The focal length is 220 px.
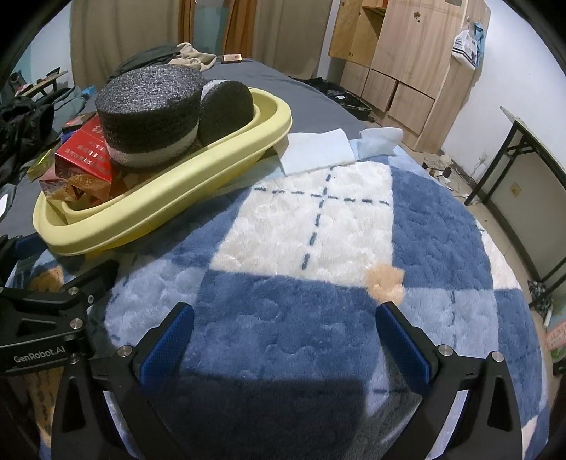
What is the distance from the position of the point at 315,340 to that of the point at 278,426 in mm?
53

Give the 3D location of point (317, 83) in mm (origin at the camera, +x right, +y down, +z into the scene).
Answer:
(286, -1320, 1405)

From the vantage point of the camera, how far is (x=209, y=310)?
119mm

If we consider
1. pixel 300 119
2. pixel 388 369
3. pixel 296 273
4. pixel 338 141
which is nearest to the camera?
pixel 388 369

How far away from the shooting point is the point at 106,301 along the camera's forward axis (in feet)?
0.362

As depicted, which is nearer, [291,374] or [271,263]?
[291,374]

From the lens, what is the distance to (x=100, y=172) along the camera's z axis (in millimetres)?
127

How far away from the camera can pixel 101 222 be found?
103 mm

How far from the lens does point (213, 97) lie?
144 mm

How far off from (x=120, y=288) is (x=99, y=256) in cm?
3.6

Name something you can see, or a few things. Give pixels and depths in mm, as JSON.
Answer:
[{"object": "fluffy blanket", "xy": [301, 226], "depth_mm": 153}]

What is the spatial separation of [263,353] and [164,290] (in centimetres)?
7.2

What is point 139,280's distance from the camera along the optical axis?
0.123 metres

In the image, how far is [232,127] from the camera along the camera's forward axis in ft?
0.567

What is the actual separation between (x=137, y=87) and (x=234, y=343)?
6.74 inches

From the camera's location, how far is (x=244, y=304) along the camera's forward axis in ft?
0.406

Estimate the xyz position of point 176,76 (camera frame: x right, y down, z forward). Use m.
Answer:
(-0.074, -0.118, 0.105)
